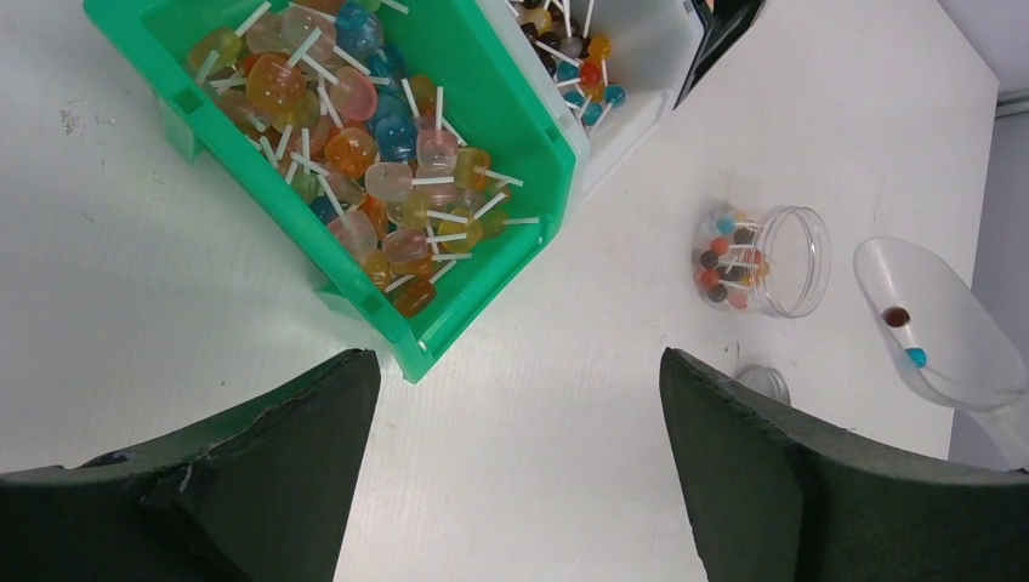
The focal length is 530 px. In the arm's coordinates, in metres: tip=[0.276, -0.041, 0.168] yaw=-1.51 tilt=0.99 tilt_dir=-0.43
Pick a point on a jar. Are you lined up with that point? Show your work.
Jar: pixel (762, 263)
Spot straight below the gripper: (410, 334)
Offset right in the picture: about 0.300 m
Offset up in the picture: about 0.032 m
Picture right, in the arm's axes = (cos(yaw), sin(yaw)) = (cos(-1.51), sin(-1.51)) = (0.061, -0.998)
Picture up, in the arm's axes = (-sin(yaw), cos(yaw)) = (0.998, 0.061)
Move = offset right * picture right + offset up * picture up = 0.300 * (0.061, -0.998) + 0.032 * (0.998, 0.061) = (0.050, -0.297) m
New position = tip + move = (0.276, -0.041) + (0.050, -0.297) = (0.326, -0.338) m
Distance to move = sqrt(0.050^2 + (-0.297)^2) = 0.301 m
Lined up (within 0.02 m)? 0.301 >= 0.02, so no
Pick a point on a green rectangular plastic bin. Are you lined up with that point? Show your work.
Green rectangular plastic bin: pixel (444, 36)
Spot straight below the gripper: (410, 334)
Offset right in the picture: about 0.022 m
Offset up in the picture: about 0.128 m
Picture right, in the arm's axes = (cos(yaw), sin(yaw)) = (cos(-1.51), sin(-1.51)) = (0.061, -0.998)
Picture up, in the arm's axes = (-sin(yaw), cos(yaw)) = (0.998, 0.061)
Move = offset right * picture right + offset up * picture up = 0.022 * (0.061, -0.998) + 0.128 * (0.998, 0.061) = (0.129, -0.014) m
New position = tip + move = (0.276, -0.041) + (0.129, -0.014) = (0.405, -0.055) m
Distance to move = sqrt(0.129^2 + (-0.014)^2) = 0.130 m
Lined up (within 0.02 m)? 0.130 >= 0.02, so no
